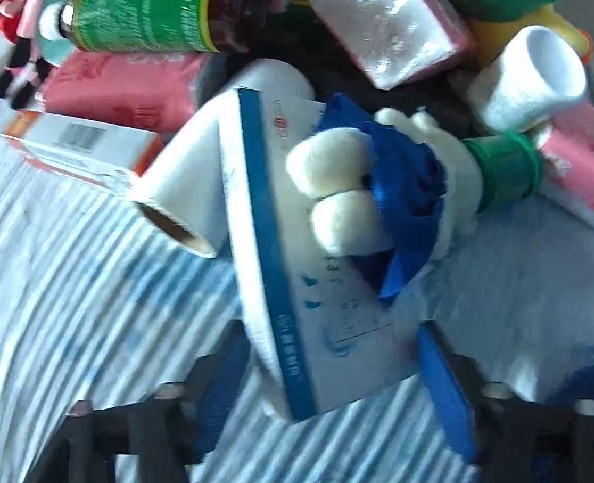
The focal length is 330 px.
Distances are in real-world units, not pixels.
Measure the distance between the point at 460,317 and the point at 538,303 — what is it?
5.9cm

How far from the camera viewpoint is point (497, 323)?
0.536 ft

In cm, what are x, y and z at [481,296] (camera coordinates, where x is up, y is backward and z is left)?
(-3.4, -17.1, -10.9)

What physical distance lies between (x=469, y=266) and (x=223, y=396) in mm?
160

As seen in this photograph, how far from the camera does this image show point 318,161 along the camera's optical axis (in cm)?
9.6

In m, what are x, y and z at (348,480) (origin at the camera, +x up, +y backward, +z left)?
(-0.123, -0.134, -0.022)

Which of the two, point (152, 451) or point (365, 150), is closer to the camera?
point (152, 451)

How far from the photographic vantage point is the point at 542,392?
14.0cm

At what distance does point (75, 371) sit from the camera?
0.147 meters

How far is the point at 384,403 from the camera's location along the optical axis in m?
0.149

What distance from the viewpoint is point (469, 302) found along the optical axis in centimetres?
17.0

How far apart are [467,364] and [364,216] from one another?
0.053 meters

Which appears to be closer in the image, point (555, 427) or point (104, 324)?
point (555, 427)

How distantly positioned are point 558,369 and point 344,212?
7.01 inches

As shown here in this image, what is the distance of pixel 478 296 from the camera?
6.73 inches

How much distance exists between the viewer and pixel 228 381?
0.088 meters

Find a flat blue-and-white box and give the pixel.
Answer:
(281, 260)

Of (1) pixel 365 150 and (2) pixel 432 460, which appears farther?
(2) pixel 432 460

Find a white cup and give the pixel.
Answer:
(537,79)
